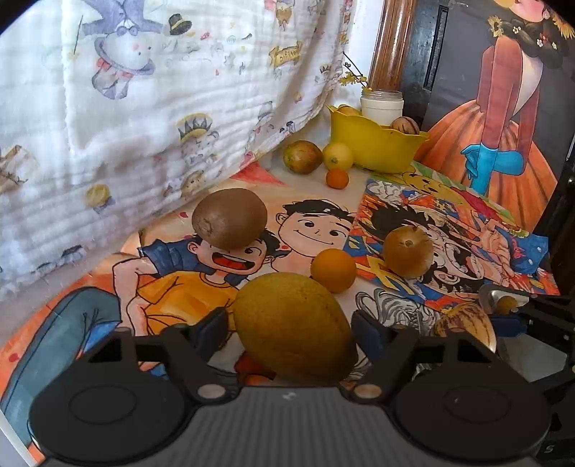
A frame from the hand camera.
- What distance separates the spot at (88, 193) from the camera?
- 4.2 in.
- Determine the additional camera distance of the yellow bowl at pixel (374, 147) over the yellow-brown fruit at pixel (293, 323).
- 12.3 in.
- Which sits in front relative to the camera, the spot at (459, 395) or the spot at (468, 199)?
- The spot at (459, 395).
